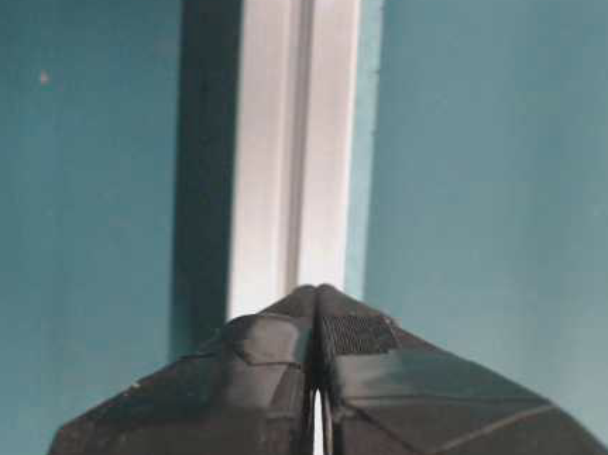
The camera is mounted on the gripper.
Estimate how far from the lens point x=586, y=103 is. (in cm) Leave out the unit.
28.2
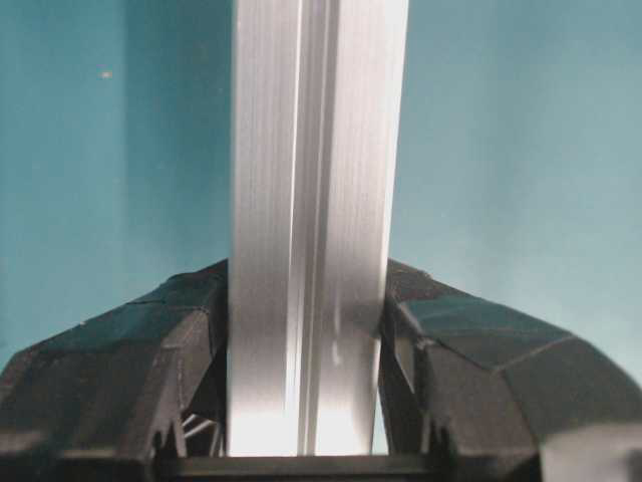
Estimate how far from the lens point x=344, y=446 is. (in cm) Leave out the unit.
12.8
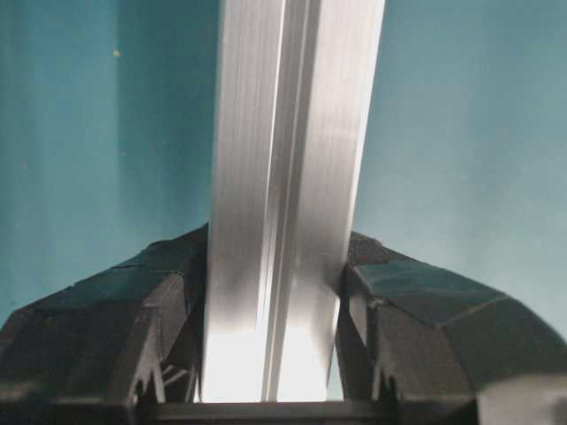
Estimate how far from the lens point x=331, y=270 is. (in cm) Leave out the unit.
12.0
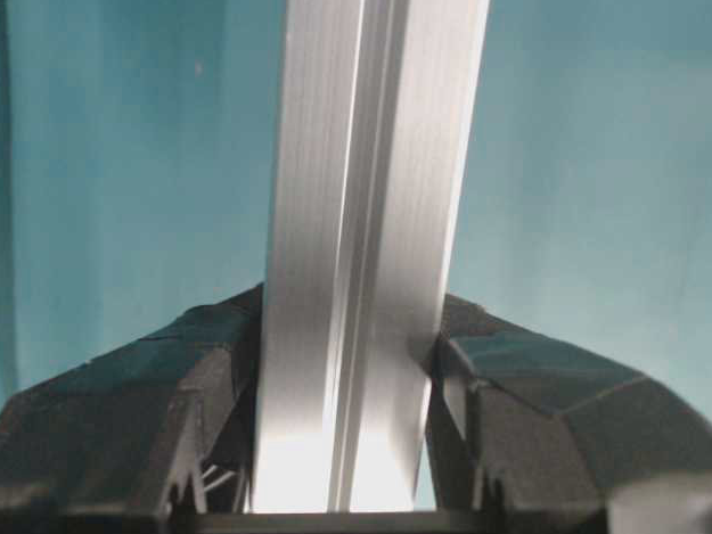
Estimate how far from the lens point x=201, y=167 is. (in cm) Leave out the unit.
33.1
